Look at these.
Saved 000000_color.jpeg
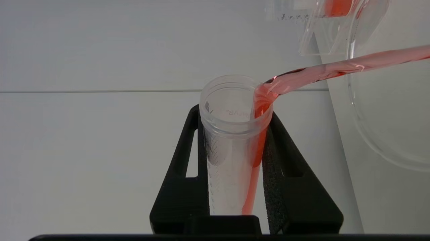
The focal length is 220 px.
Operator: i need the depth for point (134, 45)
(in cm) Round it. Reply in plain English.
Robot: The distance between the lens and point (134, 45) is 48 centimeters.
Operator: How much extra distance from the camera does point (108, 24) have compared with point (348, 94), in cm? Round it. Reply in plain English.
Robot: Taking point (348, 94) as the reference, point (108, 24) is farther away by 19 centimeters.
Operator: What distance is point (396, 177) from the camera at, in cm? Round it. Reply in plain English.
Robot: Seen from the camera, point (396, 177) lies at a depth of 24 centimeters.
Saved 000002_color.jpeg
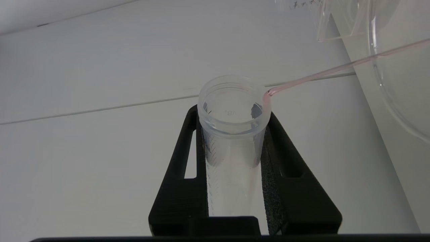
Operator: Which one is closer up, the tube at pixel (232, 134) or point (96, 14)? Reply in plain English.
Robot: Between the tube at pixel (232, 134) and point (96, 14), the lens is nearest to the tube at pixel (232, 134).
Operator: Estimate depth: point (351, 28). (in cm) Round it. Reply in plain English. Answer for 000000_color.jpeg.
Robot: The depth of point (351, 28) is 25 centimeters.
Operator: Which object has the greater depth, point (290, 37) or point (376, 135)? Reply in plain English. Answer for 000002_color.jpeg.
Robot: Out of point (290, 37) and point (376, 135), the one further from the camera is point (290, 37).
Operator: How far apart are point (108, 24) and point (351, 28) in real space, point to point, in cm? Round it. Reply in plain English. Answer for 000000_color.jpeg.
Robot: From point (108, 24) to point (351, 28) it is 50 centimeters.
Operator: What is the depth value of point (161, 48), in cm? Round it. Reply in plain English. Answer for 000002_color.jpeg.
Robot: The z-distance from the camera to point (161, 48) is 50 centimeters.
